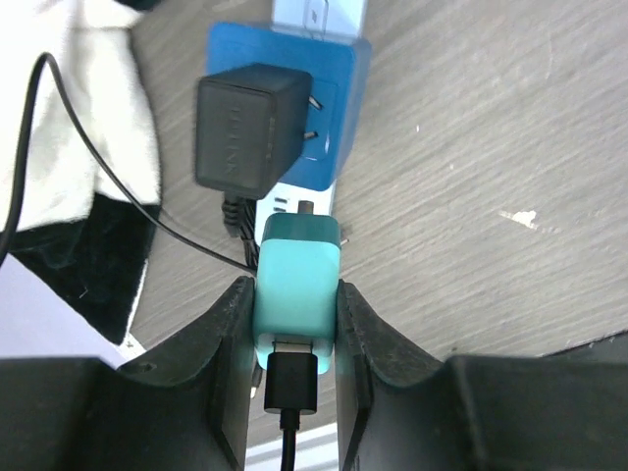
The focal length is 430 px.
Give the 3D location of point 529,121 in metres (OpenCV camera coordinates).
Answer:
(0.115, -0.061, 0.231)

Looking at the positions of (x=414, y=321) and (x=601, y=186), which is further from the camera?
(x=414, y=321)

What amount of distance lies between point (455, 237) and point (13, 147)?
0.26 m

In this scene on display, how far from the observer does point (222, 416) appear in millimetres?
74

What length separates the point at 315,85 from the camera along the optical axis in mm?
162

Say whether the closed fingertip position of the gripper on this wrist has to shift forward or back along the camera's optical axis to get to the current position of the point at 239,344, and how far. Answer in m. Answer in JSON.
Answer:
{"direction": "back", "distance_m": 0.051}

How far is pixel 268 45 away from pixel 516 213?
0.18 meters

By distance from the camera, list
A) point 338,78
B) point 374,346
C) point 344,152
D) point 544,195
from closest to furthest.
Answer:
point 374,346, point 338,78, point 344,152, point 544,195

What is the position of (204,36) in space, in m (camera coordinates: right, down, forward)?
(-0.065, -0.117, 0.247)

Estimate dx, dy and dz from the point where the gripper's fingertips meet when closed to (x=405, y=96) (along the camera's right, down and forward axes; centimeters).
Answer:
(5.9, -9.6, 8.9)

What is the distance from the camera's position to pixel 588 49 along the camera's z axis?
0.21 meters

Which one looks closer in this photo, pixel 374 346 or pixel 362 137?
pixel 374 346

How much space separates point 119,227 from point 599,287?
0.32 metres

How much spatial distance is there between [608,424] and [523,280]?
0.26 metres

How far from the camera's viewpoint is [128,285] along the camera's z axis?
12.95 inches

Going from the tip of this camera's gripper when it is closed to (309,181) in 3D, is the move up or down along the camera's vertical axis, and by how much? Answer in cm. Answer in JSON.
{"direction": "up", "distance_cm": 4.1}

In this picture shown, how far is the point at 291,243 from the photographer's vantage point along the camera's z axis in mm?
137

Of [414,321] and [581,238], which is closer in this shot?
[581,238]

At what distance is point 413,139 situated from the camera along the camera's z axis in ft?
0.81

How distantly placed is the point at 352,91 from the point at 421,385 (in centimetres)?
14.8

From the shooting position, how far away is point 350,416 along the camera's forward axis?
0.07 meters

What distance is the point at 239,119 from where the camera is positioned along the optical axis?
0.407 feet

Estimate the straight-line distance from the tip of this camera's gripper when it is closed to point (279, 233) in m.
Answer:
0.02

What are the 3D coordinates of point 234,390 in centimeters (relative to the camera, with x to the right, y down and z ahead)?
(-1.7, 3.2, 8.8)

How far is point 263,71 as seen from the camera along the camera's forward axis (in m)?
0.15

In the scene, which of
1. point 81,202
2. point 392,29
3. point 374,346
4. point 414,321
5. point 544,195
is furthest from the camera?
point 414,321

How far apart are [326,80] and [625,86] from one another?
16.0 centimetres
